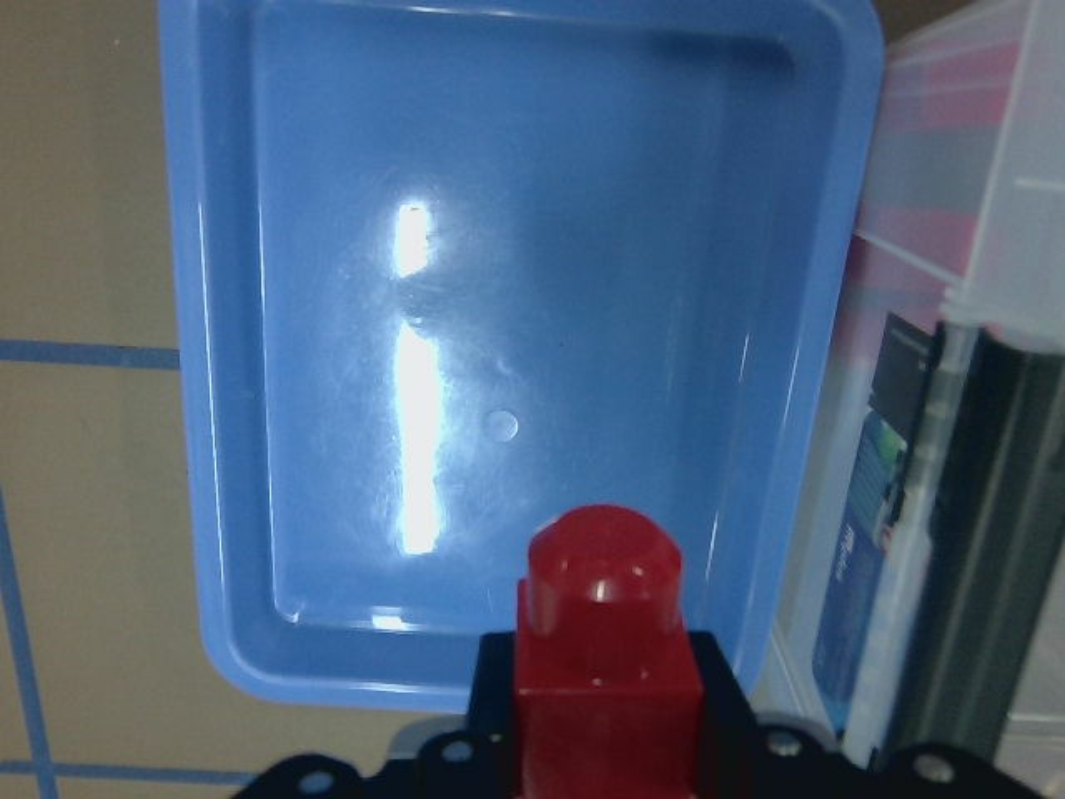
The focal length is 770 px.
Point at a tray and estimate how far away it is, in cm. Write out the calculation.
Pixel: (501, 248)
Edges: (182, 356), (824, 356)
Size in the image = 824 - 182 = 642 px
True size: about 25.9 cm
Depth = focal length * true size / size in the image = 770 * 25.9 / 642 = 31.1 cm
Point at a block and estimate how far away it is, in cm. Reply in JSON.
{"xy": [598, 658], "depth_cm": 12.7}
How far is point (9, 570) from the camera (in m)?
0.380
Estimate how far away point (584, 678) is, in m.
0.127
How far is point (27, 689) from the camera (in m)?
0.404
